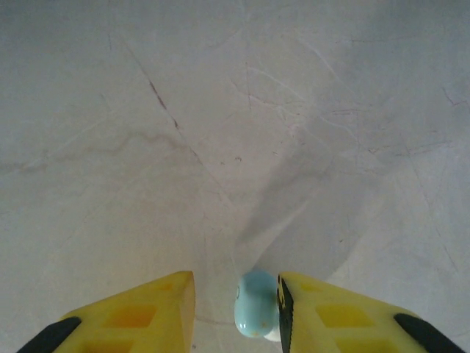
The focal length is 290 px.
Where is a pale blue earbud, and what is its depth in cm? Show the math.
Position in the image: (255, 303)
Opposite edges: (257, 270), (257, 337)
Apparent size = 337 - 270 = 67 px
Actual size ≈ 2.2 cm
Depth = focal length · actual size / apparent size = 290 · 2.2 / 67 = 9.5 cm
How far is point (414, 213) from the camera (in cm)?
12.2
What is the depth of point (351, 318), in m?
0.069
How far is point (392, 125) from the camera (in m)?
0.118
